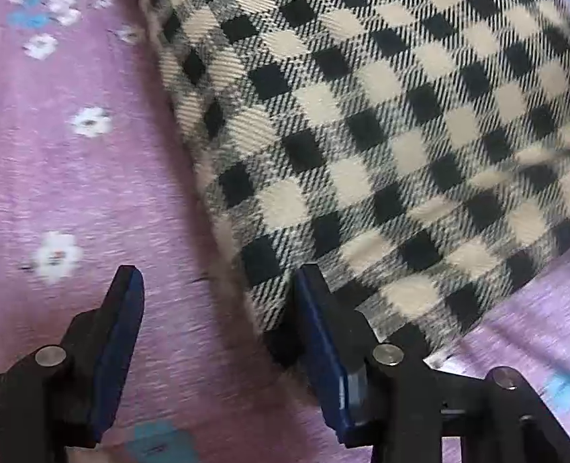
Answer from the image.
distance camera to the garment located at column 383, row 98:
14.2 centimetres.
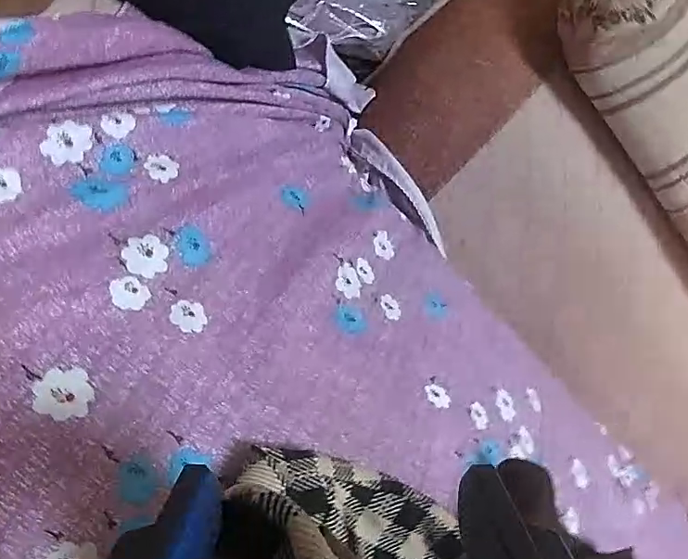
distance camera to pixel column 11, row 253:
21.2 centimetres.
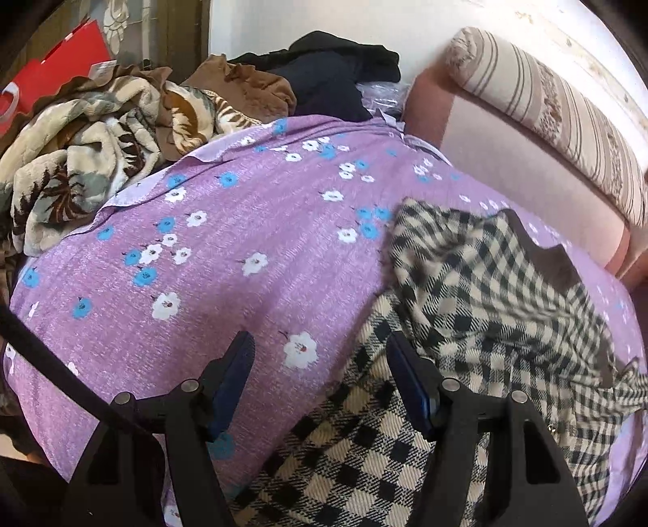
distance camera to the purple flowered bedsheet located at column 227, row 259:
20.8 centimetres.
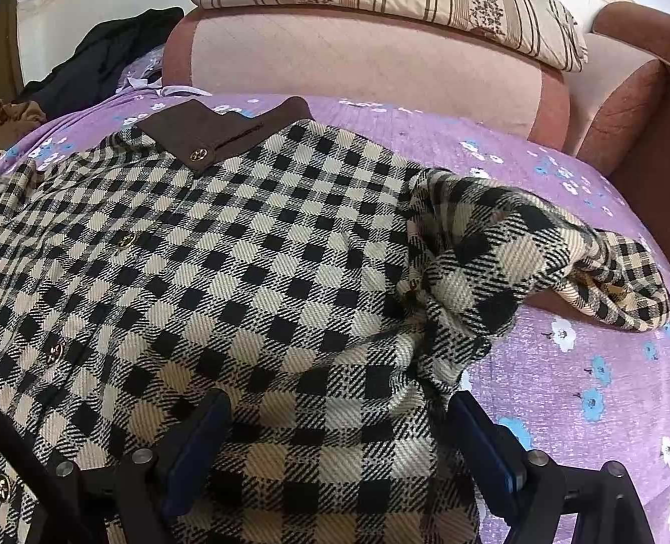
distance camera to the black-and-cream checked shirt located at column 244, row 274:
17.0 centimetres.
